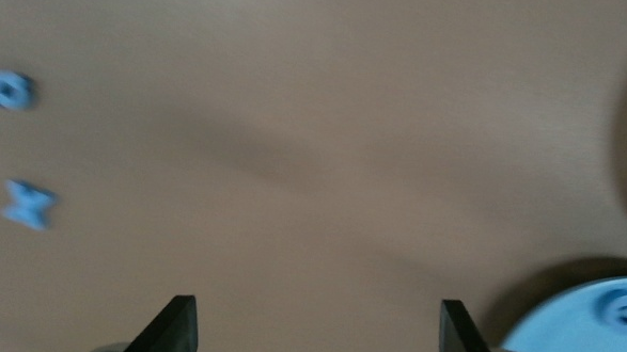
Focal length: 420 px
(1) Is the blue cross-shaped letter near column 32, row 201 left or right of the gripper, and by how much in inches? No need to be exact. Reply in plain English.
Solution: The lateral offset of the blue cross-shaped letter near column 32, row 201 from the gripper fingertips is 9 inches to the left.
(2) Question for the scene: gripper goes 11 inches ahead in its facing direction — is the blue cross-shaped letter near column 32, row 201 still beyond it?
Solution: Nope.
